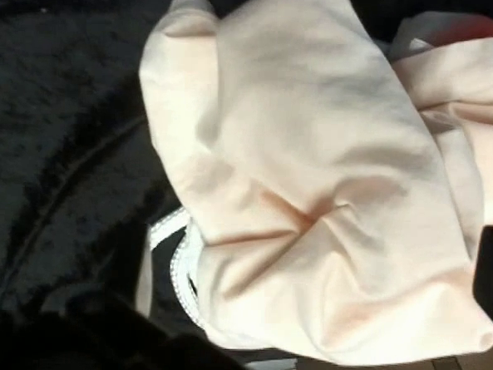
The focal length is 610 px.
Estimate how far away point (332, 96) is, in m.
0.299
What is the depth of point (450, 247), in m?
0.290
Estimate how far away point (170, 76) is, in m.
0.355
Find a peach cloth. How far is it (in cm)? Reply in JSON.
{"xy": [347, 160], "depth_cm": 30.0}
